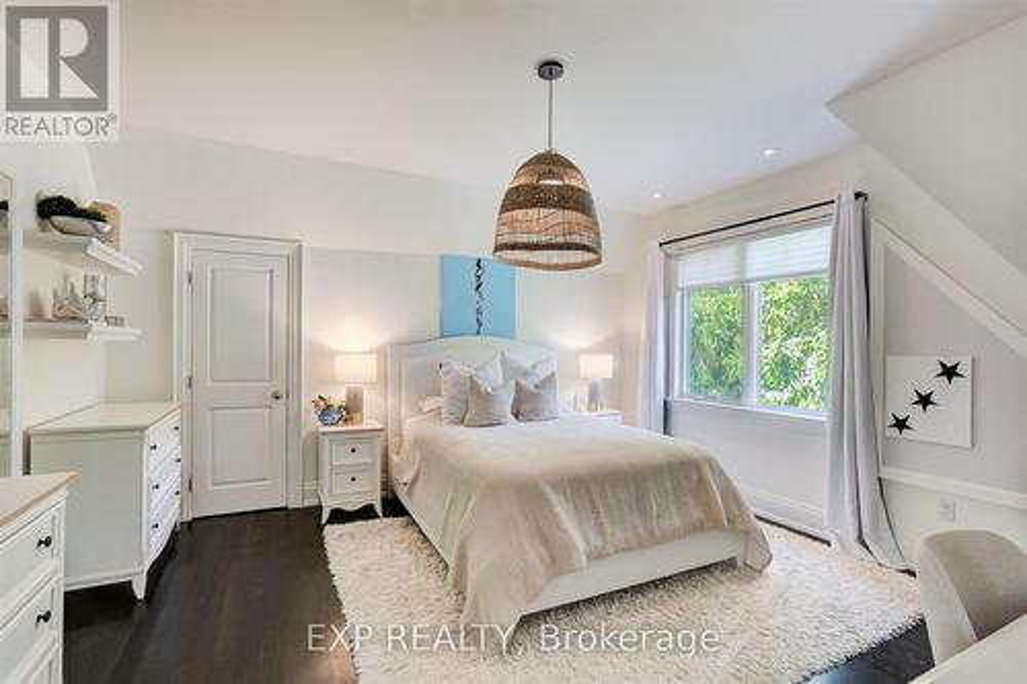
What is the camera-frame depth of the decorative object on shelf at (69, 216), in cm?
236.3
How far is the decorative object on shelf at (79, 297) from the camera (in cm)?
253.5
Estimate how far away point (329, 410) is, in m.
3.692
